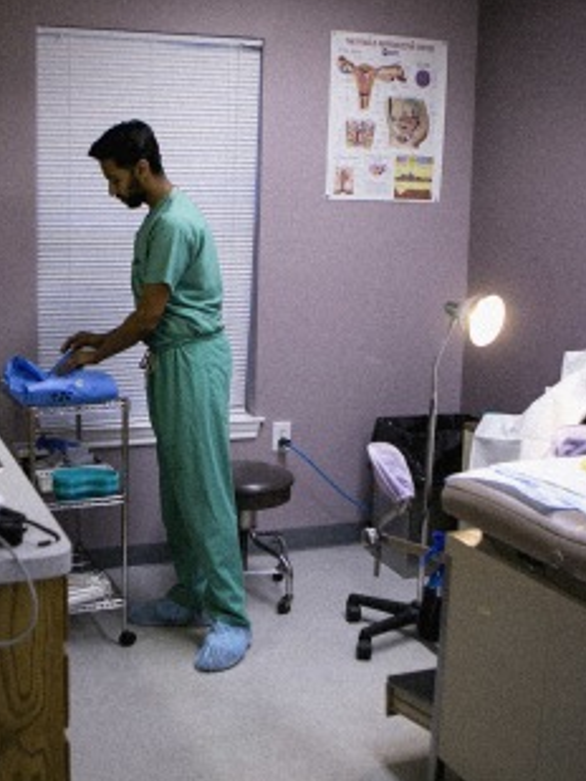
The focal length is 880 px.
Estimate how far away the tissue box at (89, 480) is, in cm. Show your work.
Endpoints: (51, 484), (120, 479)
Actual size ≈ 22.4 cm
Size in the image = √((120 − 51)² + (484 − 479)²) = 69 px
Depth = focal length × actual size ÷ size in the image = 880 × 22.4 ÷ 69 = 285.7 cm
